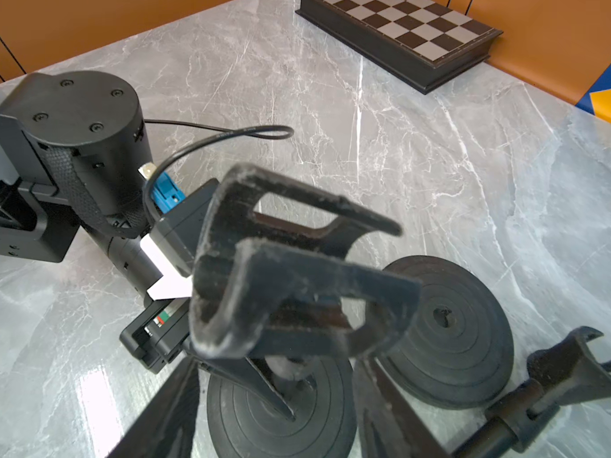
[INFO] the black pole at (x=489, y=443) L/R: right
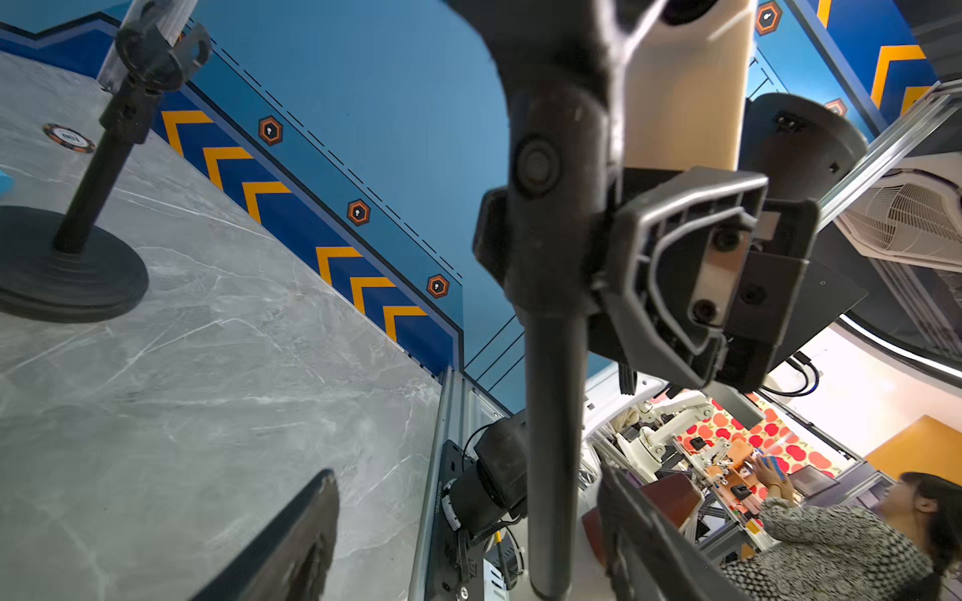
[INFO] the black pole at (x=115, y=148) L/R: left
